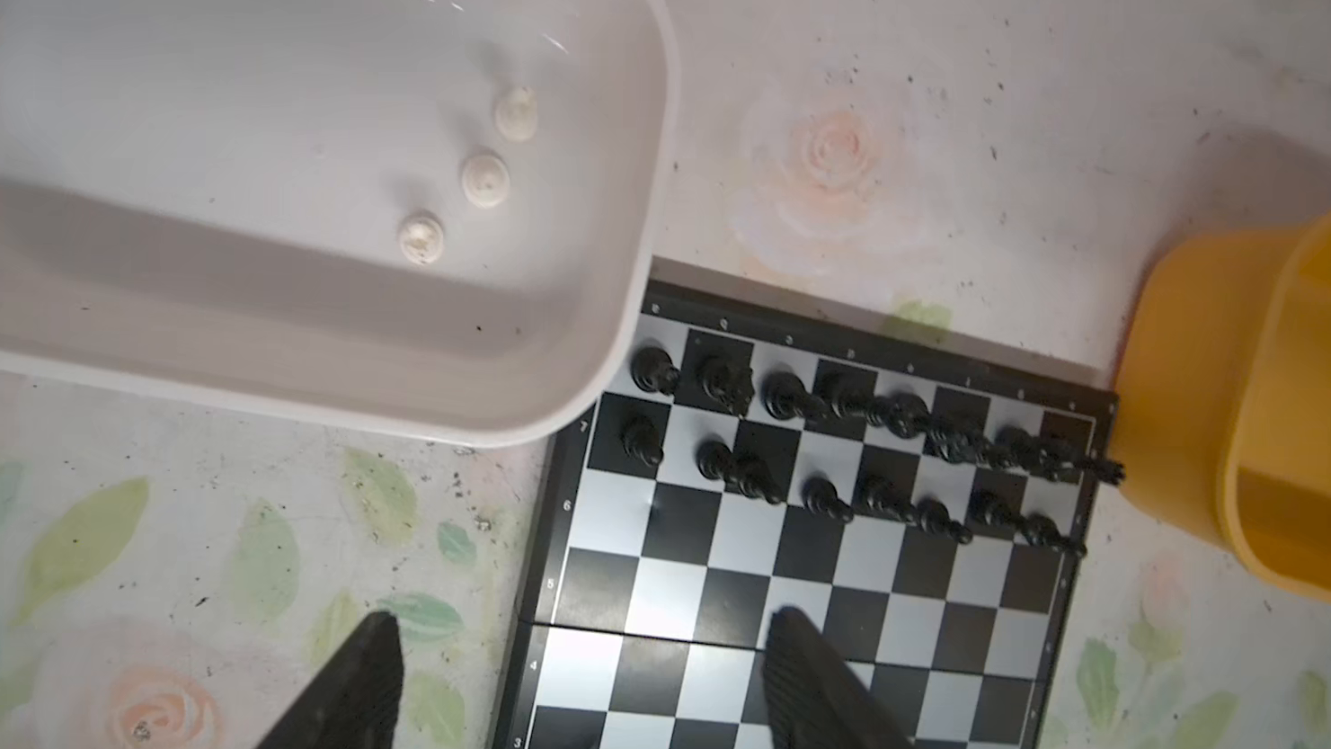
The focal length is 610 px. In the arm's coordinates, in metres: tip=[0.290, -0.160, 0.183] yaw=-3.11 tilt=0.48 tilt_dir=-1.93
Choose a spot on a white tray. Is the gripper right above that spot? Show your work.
White tray: at (645, 64)
Spot straight below the gripper: (503, 417)
Error right in the picture ≈ 0.046 m
Error up in the picture ≈ 0.127 m
Picture right, in the arm's axes = (cos(yaw), sin(yaw)) = (cos(-3.11), sin(-3.11)) = (-1.000, -0.032)
Picture up, in the arm's axes = (-sin(yaw), cos(yaw)) = (0.032, -1.000)
Move = error right · picture right + error up · picture up = 0.046 · (-1.000, -0.032) + 0.127 · (0.032, -1.000) = (-0.042, -0.128) m
Target = tip + move = (0.290, -0.160) + (-0.042, -0.128) = (0.248, -0.288) m
Length of the move = √((-0.042)² + (-0.128)²) = 0.135 m
Lined up (within 0.02 m)? 0.135 ≥ 0.02, so no
